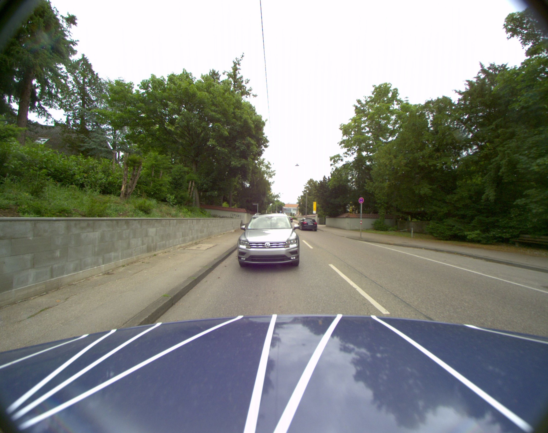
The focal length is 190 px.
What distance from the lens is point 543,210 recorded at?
8.91 meters

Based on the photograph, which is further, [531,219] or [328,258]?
[531,219]

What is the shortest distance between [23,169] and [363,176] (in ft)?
90.1

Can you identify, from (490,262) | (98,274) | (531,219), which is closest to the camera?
(98,274)

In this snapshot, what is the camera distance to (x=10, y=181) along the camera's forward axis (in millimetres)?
5468

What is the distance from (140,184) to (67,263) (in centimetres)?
808

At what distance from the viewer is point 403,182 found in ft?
47.0

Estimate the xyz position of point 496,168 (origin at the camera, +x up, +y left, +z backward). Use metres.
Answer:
(2.41, -10.53, -9.17)

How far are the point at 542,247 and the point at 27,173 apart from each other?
22661 mm

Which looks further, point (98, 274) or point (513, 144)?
point (513, 144)

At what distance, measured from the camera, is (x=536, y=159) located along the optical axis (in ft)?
27.0

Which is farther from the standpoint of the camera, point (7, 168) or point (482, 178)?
point (482, 178)

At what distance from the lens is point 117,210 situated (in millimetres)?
7420

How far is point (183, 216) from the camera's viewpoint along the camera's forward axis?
39.8 feet

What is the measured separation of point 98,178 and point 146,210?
2.63 meters

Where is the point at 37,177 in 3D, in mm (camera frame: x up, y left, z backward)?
(1253, 7248, -5865)

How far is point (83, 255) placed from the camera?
3.91m

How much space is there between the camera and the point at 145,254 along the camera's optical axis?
583 centimetres

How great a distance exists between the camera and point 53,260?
3378 millimetres

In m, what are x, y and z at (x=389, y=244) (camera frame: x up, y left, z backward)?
(-1.56, -6.82, -11.52)

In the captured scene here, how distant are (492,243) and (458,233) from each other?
4.79ft

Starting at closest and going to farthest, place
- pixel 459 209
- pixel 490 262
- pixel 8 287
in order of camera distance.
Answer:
pixel 8 287, pixel 490 262, pixel 459 209

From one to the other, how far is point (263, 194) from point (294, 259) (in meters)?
21.5
